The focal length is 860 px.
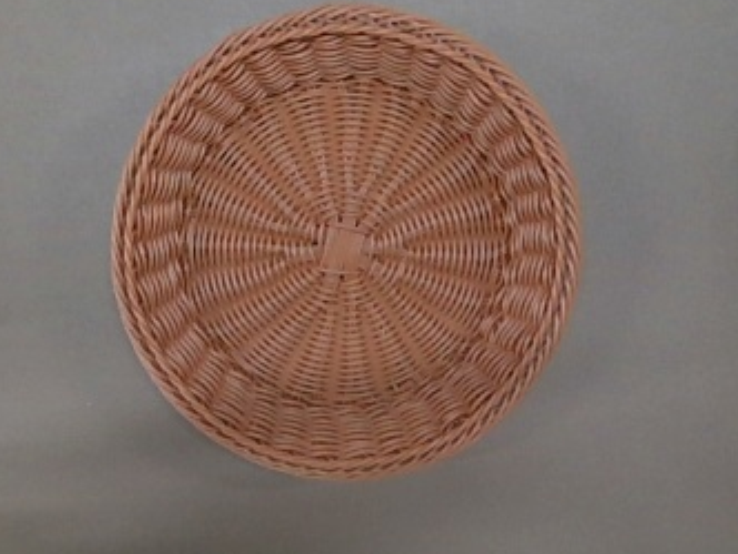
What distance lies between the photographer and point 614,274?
61.2 centimetres

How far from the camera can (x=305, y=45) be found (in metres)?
0.54

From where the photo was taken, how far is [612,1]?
1.954 ft

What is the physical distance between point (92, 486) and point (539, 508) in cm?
32.6

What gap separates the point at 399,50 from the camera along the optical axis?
1.787 ft

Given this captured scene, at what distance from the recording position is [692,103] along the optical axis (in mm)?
605

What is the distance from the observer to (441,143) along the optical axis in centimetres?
58.2

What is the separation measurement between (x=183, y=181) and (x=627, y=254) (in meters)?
0.31

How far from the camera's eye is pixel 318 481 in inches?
24.10

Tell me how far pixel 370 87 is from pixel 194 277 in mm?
169

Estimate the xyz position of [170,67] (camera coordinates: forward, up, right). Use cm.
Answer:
(58.0, 13.7, -13.2)

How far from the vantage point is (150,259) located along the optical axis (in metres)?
0.55

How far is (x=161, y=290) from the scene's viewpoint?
1.839 ft

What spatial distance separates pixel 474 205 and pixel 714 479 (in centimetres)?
27.0

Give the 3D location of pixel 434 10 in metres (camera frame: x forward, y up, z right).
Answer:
(0.588, 0.173, 0.042)

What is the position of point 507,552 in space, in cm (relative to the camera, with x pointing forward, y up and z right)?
(62.6, -20.4, 10.2)

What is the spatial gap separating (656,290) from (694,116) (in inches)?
4.65

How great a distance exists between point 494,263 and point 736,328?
0.600 ft

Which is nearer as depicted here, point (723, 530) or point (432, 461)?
point (432, 461)

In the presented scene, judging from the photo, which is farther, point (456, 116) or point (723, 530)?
point (723, 530)

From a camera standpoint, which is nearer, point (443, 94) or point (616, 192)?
point (443, 94)
